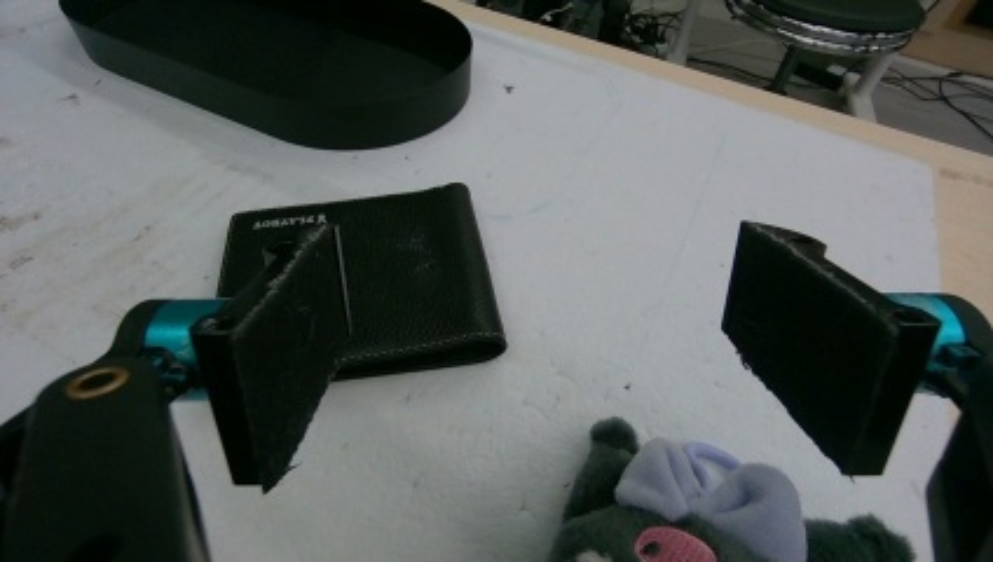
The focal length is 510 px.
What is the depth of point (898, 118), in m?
1.535
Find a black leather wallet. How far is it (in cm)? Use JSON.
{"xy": [418, 286], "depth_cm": 21.1}
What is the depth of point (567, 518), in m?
0.153
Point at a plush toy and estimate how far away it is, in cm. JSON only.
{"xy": [670, 504], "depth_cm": 13.1}
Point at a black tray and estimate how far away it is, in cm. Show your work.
Pixel: (340, 76)
Edges: (125, 74), (469, 74)
Size in pixels = 469 - 125 = 344 px
Real size ≈ 22.3 cm
Distance = focal length · real size / size in pixels = 510 · 22.3 / 344 = 33.1 cm
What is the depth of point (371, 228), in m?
0.234
